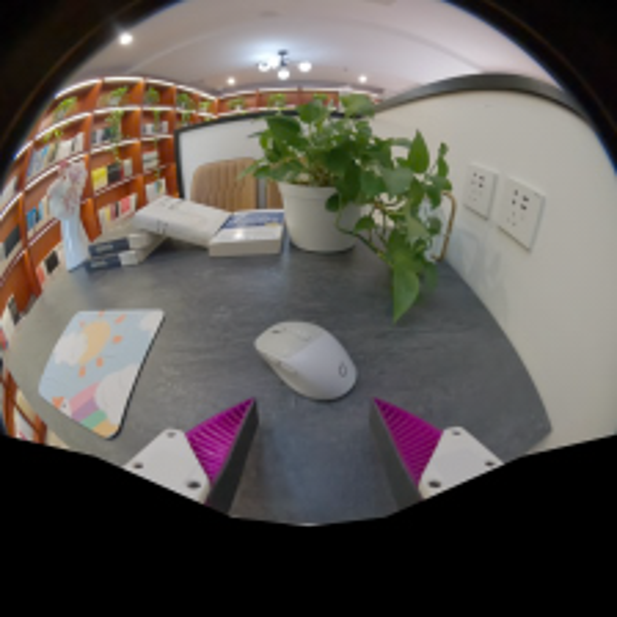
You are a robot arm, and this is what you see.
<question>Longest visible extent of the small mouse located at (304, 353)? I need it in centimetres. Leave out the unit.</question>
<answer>9.4</answer>
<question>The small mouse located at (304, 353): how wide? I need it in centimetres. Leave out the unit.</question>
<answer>5.9</answer>
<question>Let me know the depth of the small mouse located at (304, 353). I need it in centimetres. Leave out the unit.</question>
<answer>20.6</answer>
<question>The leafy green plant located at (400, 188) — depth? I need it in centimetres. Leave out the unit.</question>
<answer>23.0</answer>
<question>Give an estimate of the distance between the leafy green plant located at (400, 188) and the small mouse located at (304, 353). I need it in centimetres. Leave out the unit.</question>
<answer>20.3</answer>
